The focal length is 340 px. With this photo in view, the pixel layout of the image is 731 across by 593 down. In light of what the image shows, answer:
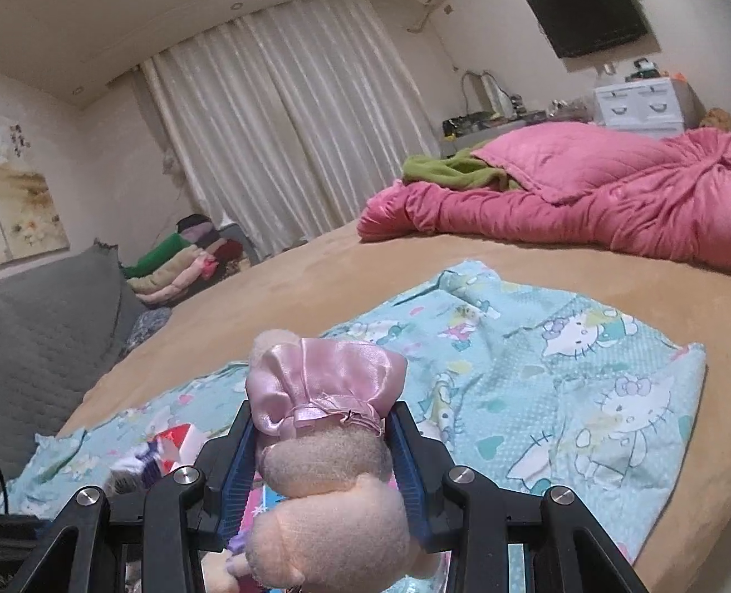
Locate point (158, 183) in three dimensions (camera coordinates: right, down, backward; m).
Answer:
(-1.757, -1.019, -2.479)

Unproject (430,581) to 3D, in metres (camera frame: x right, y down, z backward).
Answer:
(0.047, 0.177, -0.159)

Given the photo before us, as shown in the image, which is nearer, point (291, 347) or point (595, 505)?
point (291, 347)

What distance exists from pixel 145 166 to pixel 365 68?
7.163 feet

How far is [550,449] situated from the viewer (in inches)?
9.52

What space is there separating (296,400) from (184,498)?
0.046m

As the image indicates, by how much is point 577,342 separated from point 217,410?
562mm

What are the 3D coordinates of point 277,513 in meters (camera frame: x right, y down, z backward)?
(-0.024, 0.061, -0.081)

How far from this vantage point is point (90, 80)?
1.783 m

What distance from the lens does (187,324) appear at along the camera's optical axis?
1222 mm

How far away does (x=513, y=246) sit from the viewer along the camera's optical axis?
70.4 cm

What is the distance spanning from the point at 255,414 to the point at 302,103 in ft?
10.273

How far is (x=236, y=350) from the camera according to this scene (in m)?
0.754

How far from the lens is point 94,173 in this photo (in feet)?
6.908

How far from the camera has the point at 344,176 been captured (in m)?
2.921

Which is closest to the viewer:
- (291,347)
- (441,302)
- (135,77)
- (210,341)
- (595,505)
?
(291,347)

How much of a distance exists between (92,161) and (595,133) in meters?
3.369

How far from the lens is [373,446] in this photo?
9.5 cm

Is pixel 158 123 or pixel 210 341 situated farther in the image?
pixel 158 123

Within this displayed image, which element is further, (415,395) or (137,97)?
(137,97)

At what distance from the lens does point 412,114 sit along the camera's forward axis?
2.949 m

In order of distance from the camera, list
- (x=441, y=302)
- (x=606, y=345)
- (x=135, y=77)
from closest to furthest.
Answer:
(x=606, y=345)
(x=441, y=302)
(x=135, y=77)

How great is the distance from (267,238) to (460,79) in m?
2.526
